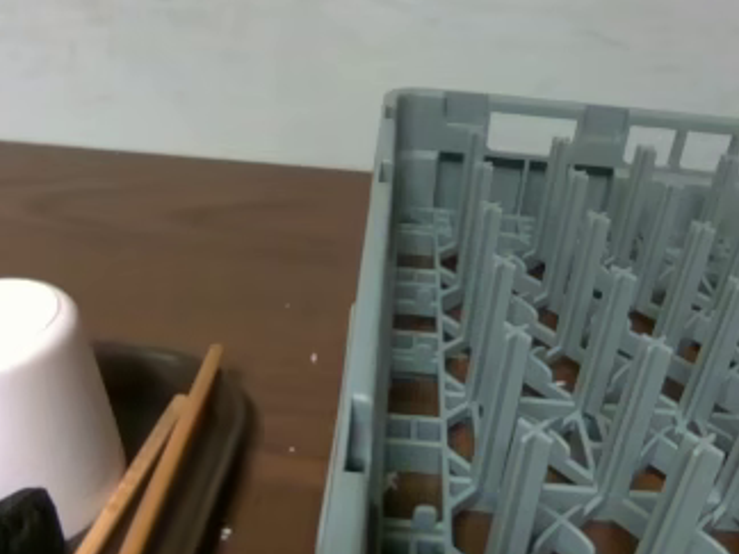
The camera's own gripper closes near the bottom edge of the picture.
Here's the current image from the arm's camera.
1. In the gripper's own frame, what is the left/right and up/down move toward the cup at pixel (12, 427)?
left by 13.5 cm, down by 7.9 cm
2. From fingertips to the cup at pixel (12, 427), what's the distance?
~20.7 cm
